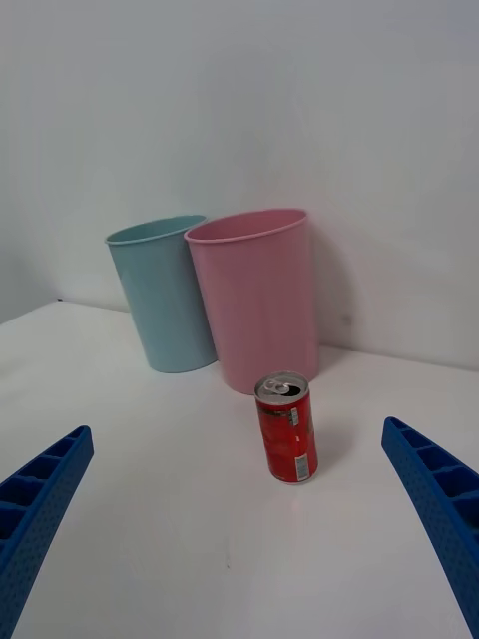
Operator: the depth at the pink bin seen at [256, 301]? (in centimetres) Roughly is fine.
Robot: About 48 centimetres from the camera.
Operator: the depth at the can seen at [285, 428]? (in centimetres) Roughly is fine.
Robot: About 36 centimetres from the camera.
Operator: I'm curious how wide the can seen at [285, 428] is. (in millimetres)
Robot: Looks like 50 millimetres.
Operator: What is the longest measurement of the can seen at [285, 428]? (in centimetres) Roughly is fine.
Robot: That's around 11 centimetres.
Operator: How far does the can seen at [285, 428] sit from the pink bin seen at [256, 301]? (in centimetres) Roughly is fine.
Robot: It's about 18 centimetres.
